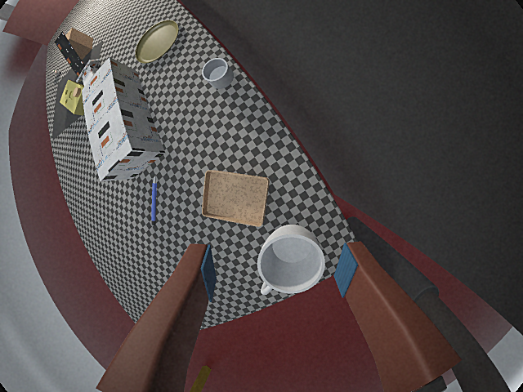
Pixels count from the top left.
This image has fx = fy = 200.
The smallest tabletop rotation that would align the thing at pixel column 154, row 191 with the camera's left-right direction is 82 deg.
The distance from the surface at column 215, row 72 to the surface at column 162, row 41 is 0.20 m.
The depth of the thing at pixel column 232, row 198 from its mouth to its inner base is 0.02 m.
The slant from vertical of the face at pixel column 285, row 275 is 6 deg.
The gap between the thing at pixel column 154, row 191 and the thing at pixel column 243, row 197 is 0.12 m.
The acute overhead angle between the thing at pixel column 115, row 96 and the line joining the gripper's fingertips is 63 deg.
